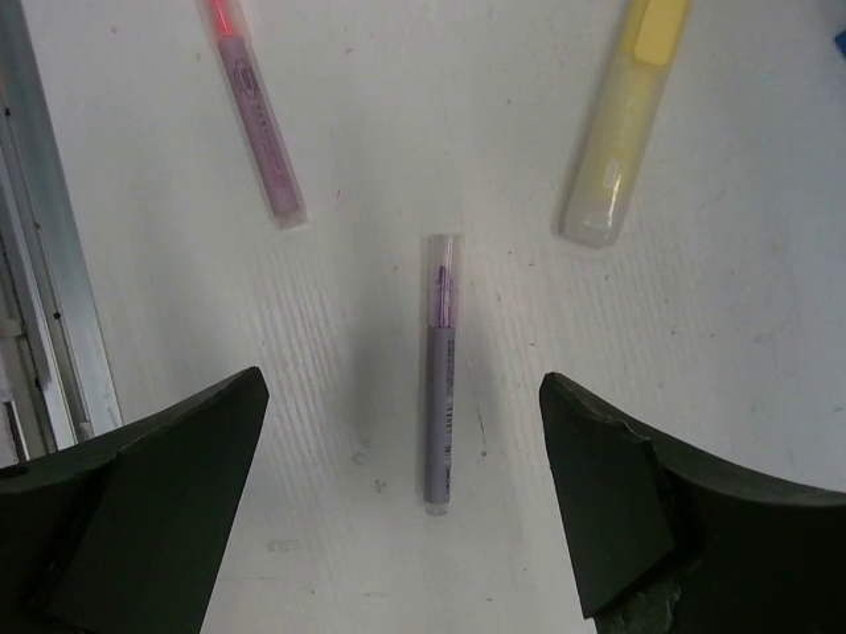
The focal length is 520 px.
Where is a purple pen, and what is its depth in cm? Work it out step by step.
Pixel: (440, 390)
Opposite edges: (439, 511), (443, 234)
Apparent size = √((443 − 439)² + (511 − 234)²) = 277 px
True size ≈ 12.3 cm
Distance = focal length × true size / apparent size = 520 × 12.3 / 277 = 23.1 cm
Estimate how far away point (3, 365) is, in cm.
22.5
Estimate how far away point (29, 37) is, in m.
0.224
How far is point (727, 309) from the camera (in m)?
0.225
